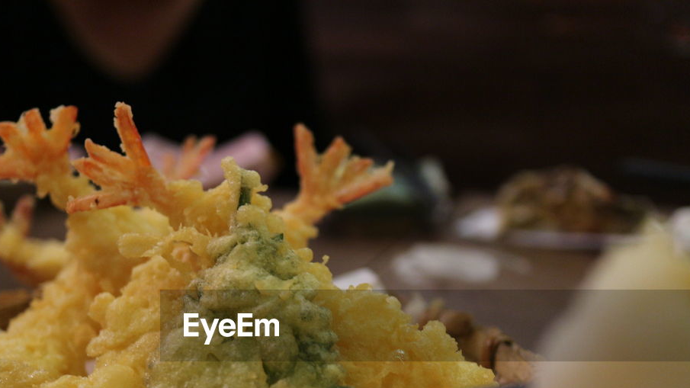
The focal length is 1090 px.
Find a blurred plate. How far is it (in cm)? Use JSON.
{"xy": [530, 237], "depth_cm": 79.1}
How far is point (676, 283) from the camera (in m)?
0.24
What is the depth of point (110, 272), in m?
0.43
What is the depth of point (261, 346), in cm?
35.6
